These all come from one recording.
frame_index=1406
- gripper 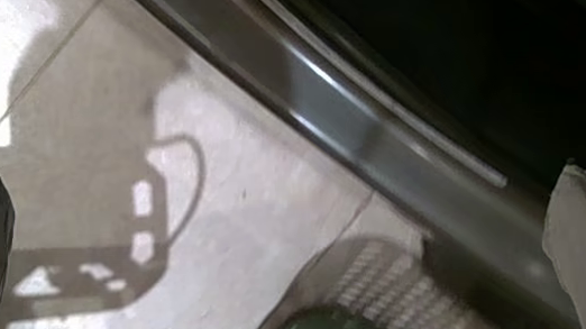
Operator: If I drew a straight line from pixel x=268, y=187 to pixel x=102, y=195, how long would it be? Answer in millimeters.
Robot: 168 millimetres
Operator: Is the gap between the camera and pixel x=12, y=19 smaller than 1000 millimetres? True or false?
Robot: true
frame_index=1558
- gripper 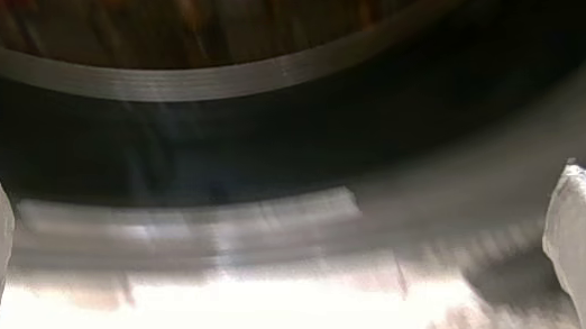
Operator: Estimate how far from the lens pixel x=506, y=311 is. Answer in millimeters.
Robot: 925 millimetres
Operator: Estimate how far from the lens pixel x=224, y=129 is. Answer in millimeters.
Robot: 533 millimetres
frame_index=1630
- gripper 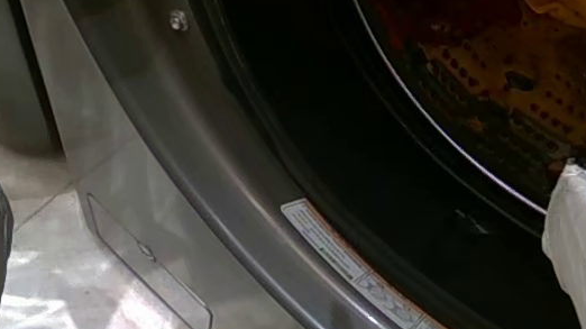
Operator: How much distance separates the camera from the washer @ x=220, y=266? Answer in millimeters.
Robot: 522 millimetres
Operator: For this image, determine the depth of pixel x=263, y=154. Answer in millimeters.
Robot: 451 millimetres
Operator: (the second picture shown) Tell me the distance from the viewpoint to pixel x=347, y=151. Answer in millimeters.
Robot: 515 millimetres
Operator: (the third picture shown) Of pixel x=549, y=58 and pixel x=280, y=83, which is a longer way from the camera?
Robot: pixel x=549, y=58
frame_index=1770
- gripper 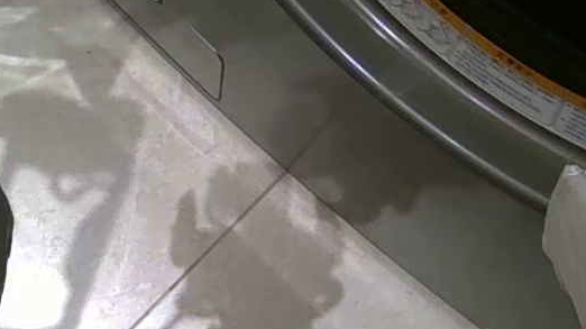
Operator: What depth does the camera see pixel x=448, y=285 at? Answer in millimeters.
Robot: 660 millimetres
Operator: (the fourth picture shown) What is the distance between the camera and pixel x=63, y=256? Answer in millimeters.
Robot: 679 millimetres
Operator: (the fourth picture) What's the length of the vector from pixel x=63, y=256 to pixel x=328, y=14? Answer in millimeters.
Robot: 383 millimetres
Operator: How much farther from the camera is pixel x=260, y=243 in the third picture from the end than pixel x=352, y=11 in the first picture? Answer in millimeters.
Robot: 261 millimetres
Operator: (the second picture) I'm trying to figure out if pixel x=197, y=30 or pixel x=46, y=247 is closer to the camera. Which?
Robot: pixel x=46, y=247
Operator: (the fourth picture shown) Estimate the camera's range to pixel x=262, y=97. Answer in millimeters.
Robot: 596 millimetres
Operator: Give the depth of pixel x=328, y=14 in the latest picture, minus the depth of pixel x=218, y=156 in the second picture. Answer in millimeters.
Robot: -83 millimetres
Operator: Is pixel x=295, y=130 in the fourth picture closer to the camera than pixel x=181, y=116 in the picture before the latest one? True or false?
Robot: false
